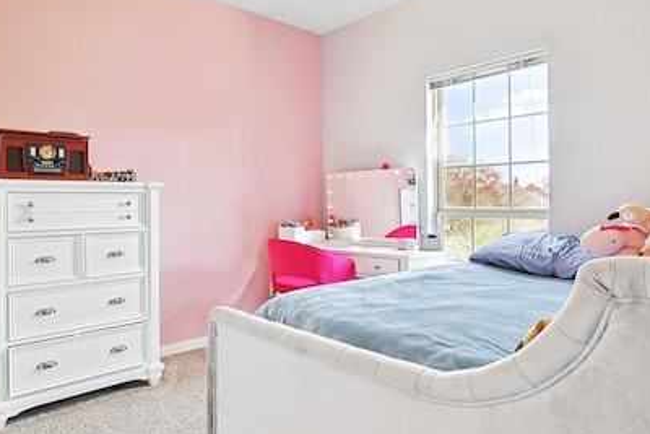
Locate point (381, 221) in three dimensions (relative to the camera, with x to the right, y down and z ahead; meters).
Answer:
(0.43, 0.03, 3.77)

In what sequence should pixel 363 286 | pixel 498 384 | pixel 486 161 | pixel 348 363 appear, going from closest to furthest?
1. pixel 498 384
2. pixel 348 363
3. pixel 363 286
4. pixel 486 161

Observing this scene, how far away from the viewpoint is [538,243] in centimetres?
245

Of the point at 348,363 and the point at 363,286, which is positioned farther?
the point at 363,286

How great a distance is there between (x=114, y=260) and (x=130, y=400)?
745 millimetres

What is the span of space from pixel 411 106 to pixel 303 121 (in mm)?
989

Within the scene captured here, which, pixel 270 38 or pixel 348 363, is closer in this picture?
pixel 348 363

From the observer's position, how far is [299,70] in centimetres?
410

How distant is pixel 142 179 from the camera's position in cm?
312

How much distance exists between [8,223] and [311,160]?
2.52 m

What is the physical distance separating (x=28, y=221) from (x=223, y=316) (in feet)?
4.39

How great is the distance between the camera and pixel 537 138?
309 centimetres

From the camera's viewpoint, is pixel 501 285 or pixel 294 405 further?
pixel 501 285

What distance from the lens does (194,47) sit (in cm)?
337

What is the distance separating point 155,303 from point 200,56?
1.82 meters

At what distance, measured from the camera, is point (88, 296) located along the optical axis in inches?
96.7

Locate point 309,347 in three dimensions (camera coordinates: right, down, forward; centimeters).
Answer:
(-4, 34, 126)

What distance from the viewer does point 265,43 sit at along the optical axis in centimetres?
382

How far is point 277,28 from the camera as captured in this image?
154 inches

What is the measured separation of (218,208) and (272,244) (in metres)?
0.62

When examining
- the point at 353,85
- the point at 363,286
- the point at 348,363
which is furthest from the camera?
the point at 353,85

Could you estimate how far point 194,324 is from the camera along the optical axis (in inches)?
134

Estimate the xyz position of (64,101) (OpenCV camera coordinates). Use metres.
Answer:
(-1.58, -0.70, 2.76)
